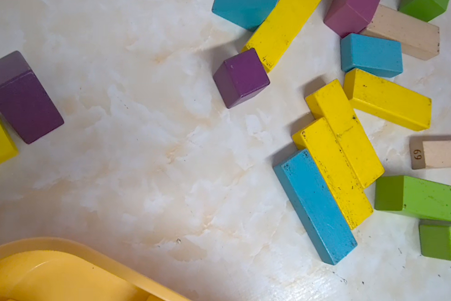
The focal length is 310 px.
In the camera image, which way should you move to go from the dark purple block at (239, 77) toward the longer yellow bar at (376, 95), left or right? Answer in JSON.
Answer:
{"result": "right"}
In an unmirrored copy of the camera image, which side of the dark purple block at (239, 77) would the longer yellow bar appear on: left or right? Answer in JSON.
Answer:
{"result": "right"}
